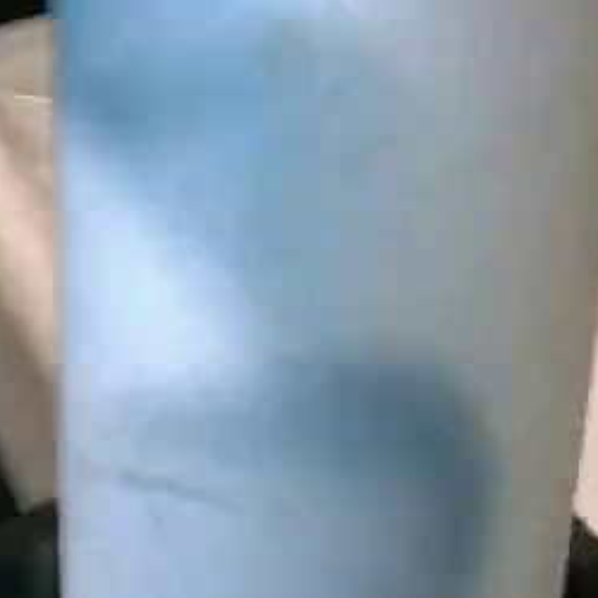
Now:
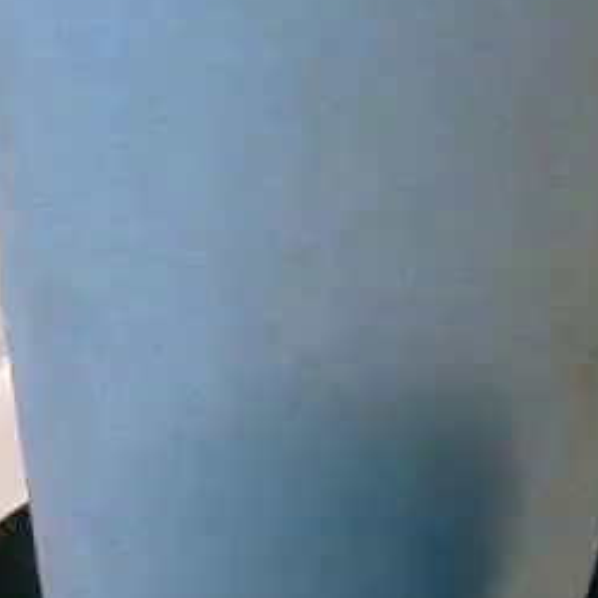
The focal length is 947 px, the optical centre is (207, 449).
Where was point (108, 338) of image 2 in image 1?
moved
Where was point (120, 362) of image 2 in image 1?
moved
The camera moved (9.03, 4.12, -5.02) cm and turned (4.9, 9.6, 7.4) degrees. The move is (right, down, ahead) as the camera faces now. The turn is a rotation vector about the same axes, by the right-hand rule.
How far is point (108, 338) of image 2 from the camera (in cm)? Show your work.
Same point in image 1: it moved, so can't triangulate
Depth by eye ≈ 5.3 cm
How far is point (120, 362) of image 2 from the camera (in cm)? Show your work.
Same point in image 1: it moved, so can't triangulate
Depth by eye ≈ 5.3 cm
